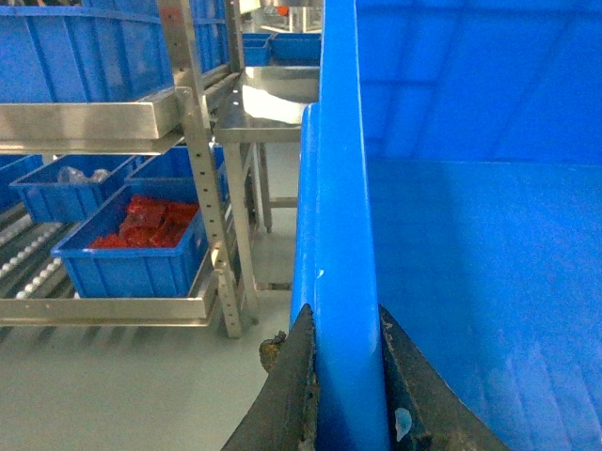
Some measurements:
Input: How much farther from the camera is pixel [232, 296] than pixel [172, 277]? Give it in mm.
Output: My estimate is 172 mm.
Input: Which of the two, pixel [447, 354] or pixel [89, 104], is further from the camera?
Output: Pixel [89, 104].
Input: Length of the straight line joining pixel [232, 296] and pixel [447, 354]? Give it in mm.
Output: Roughly 1007 mm in a straight line.
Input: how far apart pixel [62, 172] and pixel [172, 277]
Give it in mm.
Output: Roughly 878 mm.
